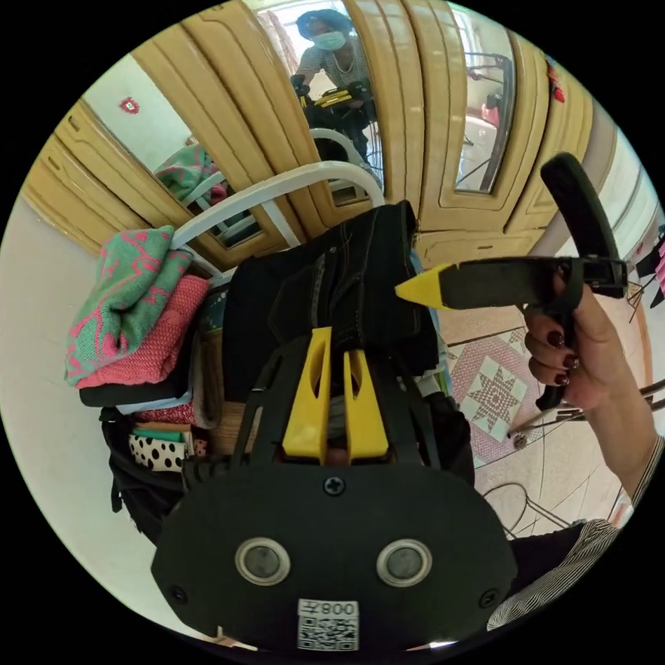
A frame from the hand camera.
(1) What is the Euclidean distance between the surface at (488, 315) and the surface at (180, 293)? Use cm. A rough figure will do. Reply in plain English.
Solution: From the surface at (488, 315) to the surface at (180, 293) it is 150 centimetres.
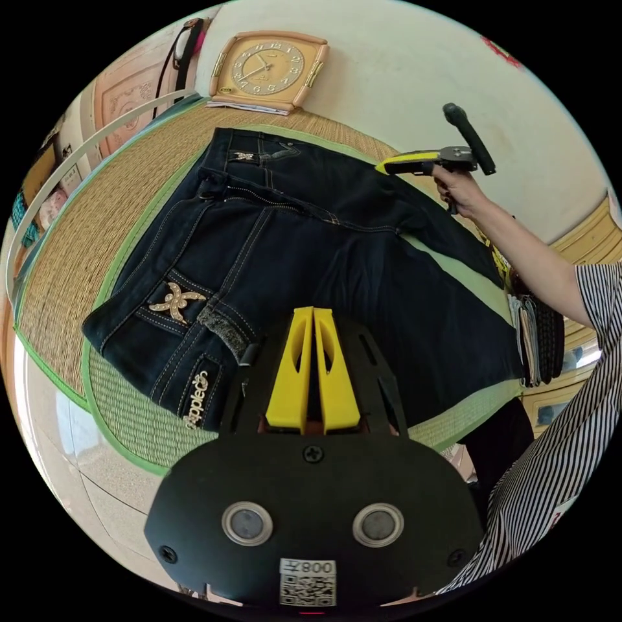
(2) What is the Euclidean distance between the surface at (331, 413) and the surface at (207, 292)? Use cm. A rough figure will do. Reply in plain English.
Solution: From the surface at (331, 413) to the surface at (207, 292) it is 16 centimetres.
